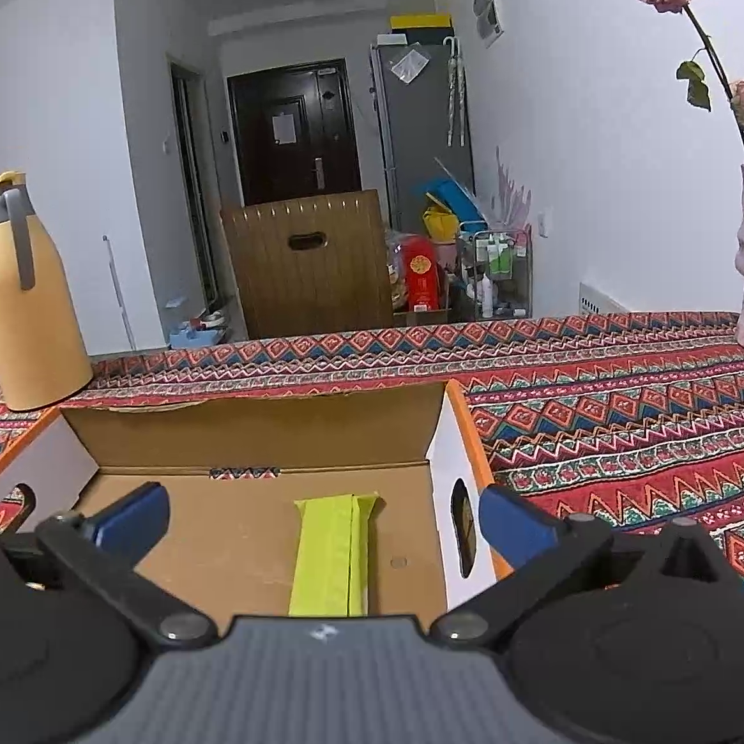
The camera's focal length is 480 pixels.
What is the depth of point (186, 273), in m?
3.224
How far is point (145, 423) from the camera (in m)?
0.363
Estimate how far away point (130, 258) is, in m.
2.644
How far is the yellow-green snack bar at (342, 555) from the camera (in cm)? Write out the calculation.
Real span ≈ 4.0 cm
Edge pixels: (297, 552), (369, 557)
Span in the image = √((369 - 297)² + (557 - 552)²) = 72 px
Depth = focal length · real span / span in the image = 480 · 4.0 / 72 = 26.7 cm
